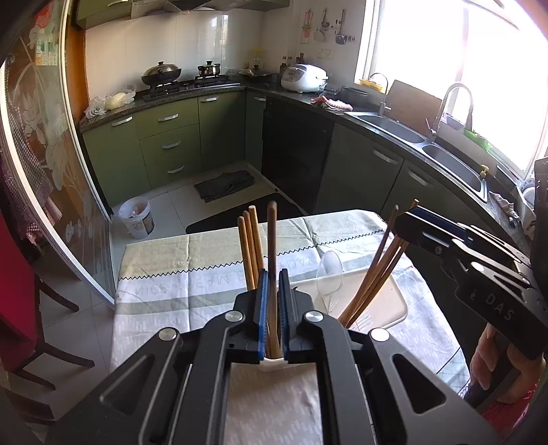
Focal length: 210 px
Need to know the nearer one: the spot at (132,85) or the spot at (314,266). The spot at (314,266)
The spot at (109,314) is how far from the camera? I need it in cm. 84.4 cm
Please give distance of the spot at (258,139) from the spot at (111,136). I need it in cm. 110.6 cm
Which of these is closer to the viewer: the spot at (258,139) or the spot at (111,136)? The spot at (111,136)
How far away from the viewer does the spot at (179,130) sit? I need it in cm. 132.6 cm
